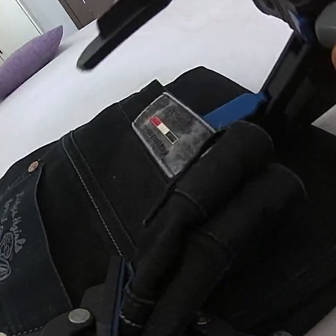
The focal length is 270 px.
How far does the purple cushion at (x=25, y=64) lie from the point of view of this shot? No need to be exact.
About 89 cm

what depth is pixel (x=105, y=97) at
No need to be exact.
About 36 cm

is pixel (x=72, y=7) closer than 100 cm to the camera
No

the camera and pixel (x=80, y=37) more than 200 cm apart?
No

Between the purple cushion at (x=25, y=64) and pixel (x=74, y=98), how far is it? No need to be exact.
About 68 cm

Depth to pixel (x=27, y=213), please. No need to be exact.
About 17 cm

